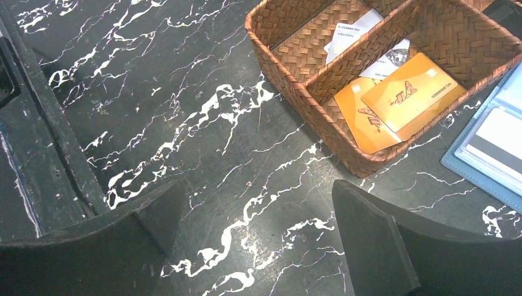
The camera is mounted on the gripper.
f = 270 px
1. In the picture, is moving to the brown wicker basket seen at [472, 47] from the centre a move towards or away from the left edge?
(A) towards (B) away from
B
2. Seen from the wrist camera, if a straight sideways move brings the gripper against the orange-gold credit card seen at [413, 123], which side of the orange-gold credit card seen at [413, 123], left or right, gets touched?
(A) right (B) left
B
3. Suppose a robot drags the black-rimmed blue-sleeved card holder seen at [482, 156] a little to the left. Relative to the image, is that away from the centre or toward the centre?
(A) toward the centre (B) away from the centre
A
4. If the camera wanted to lean toward the orange-gold credit card seen at [413, 123], which way would it lean, right or left?
(A) right (B) left
A
